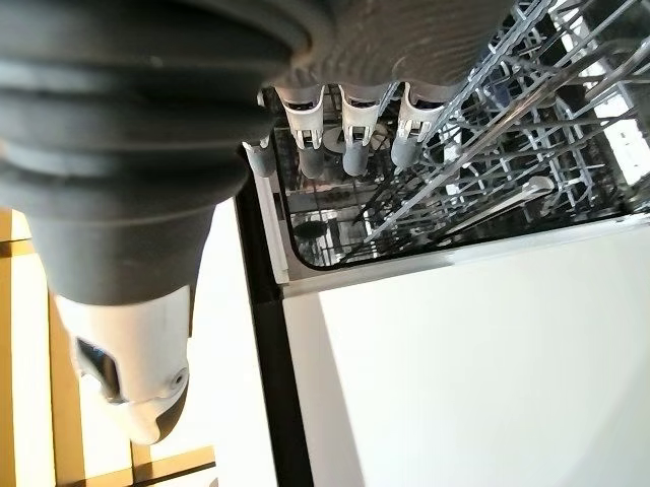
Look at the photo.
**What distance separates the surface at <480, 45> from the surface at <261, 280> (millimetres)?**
251 millimetres.

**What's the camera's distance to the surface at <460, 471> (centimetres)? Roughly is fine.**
30 centimetres.

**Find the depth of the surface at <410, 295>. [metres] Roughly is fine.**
0.33 metres.

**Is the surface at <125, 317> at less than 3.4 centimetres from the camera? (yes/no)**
No.

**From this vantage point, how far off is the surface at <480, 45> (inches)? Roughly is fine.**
3 inches.

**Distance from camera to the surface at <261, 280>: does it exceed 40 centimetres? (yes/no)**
No.

